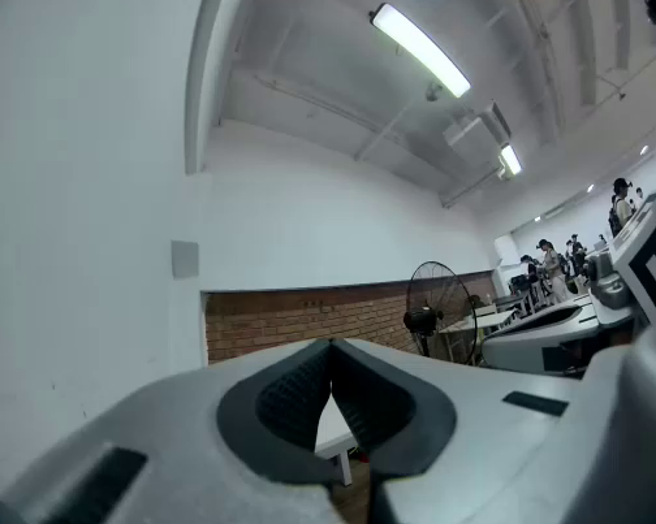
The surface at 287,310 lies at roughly 1.46 m from the camera.
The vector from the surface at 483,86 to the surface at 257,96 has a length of 2.43 m.
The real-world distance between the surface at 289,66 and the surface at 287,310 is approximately 2.23 m.
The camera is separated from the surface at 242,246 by 1.30 m.
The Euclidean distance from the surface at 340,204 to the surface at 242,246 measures 1.09 m.
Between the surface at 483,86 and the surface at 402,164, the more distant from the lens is the surface at 402,164.
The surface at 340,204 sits 1.96 m from the camera.
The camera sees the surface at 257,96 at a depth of 1.47 m.
